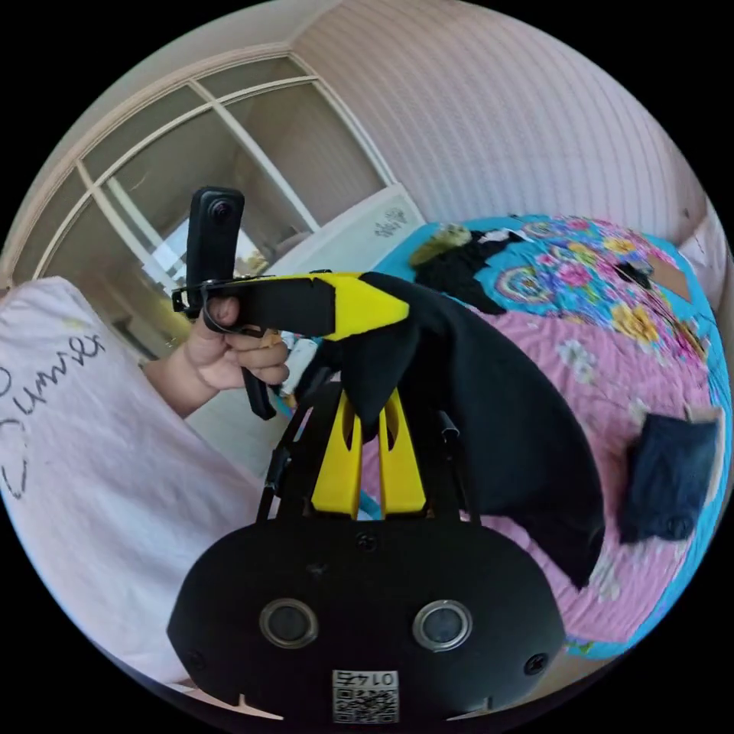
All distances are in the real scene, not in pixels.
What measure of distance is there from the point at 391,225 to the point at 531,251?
3.533ft

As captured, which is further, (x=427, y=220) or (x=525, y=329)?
(x=427, y=220)

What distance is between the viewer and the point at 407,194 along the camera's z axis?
1440 mm

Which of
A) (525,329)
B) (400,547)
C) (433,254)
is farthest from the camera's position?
(433,254)

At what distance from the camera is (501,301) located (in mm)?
716

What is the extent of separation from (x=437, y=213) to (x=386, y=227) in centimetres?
51.6

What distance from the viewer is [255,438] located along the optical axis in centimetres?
152.3

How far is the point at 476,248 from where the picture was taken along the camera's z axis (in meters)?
0.962

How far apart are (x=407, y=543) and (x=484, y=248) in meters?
1.308

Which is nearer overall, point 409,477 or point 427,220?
point 409,477

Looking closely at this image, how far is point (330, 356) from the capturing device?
0.953m

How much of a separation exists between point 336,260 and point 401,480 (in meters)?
1.501

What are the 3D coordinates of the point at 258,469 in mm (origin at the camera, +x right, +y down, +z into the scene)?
(-961, 826, 1620)

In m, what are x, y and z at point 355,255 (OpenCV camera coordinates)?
(-0.086, -0.835, 1.377)

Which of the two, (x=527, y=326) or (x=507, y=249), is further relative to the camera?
(x=507, y=249)

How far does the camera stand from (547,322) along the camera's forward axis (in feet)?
1.833

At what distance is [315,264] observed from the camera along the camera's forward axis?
1.247m

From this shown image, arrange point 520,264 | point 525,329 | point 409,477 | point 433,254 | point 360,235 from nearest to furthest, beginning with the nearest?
point 409,477, point 525,329, point 520,264, point 433,254, point 360,235

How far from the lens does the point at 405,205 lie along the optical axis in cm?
146.0

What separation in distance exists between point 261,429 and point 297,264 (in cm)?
122.5

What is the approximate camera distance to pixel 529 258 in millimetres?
760

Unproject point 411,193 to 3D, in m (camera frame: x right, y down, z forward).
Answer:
(0.377, -1.552, 1.437)

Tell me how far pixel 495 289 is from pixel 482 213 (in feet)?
3.456
